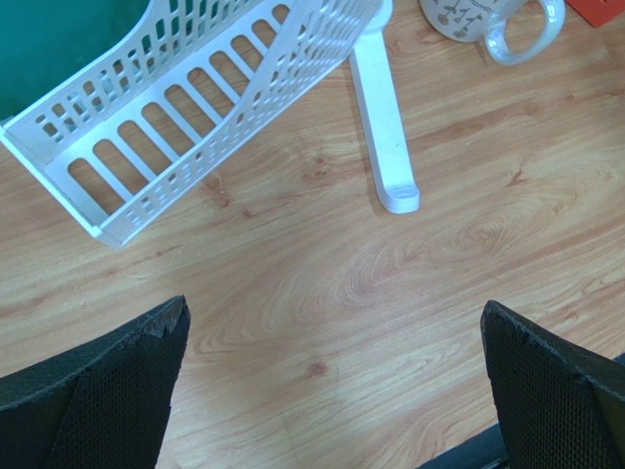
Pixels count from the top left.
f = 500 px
* **less depth (the surface at <563, 162> vs the surface at <25, 315>):** surface at <25, 315>
* **the surface at <395, 252> z-depth (mm):** 442
* **camera-to-surface at <393, 145> distance (mm):** 432
* **the surface at <278, 168> range from camera (mm):** 429
* **camera range to the surface at <478, 92> (mm):** 479
